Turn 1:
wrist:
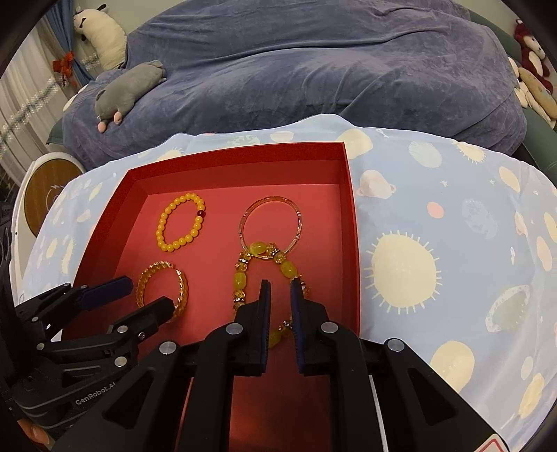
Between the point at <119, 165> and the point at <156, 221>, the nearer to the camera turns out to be the point at <156, 221>.
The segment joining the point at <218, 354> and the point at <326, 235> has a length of 127 mm.
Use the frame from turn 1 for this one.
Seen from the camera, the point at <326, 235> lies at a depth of 170 mm.
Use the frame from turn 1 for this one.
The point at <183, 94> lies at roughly 614 mm from the camera.
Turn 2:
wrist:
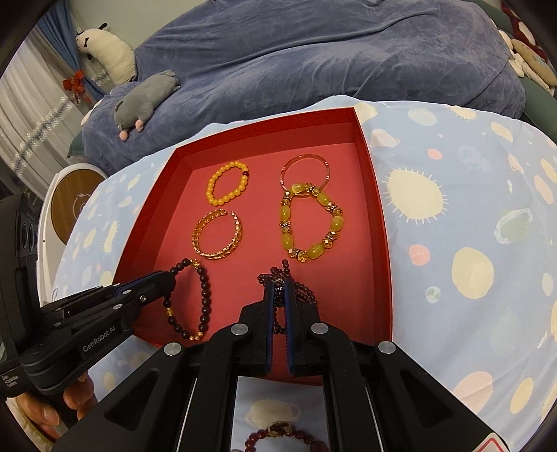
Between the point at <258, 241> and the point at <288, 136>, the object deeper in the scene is the point at <288, 136>.
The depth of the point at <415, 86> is 487 mm.
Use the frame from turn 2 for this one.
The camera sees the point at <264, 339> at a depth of 76 mm.
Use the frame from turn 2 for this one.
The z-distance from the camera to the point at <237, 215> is 225 mm.
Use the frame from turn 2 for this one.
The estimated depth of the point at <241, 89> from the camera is 627 mm.
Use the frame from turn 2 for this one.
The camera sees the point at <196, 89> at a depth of 774 mm.
